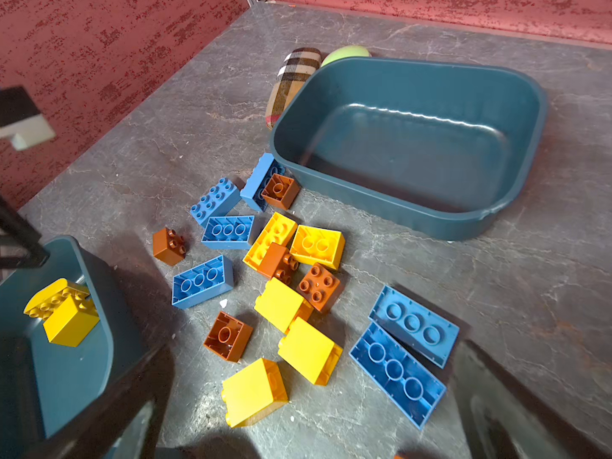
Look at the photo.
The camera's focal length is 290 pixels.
Query: If the picture were gradually cropped from its left side, which of the blue brick at (205, 281) or the blue lego at (403, 378) would survive longer?
Result: The blue lego
Query: From the camera, which is not to the left of the other, the blue lego at (403, 378) or the blue brick at (205, 281)?
Result: The blue lego
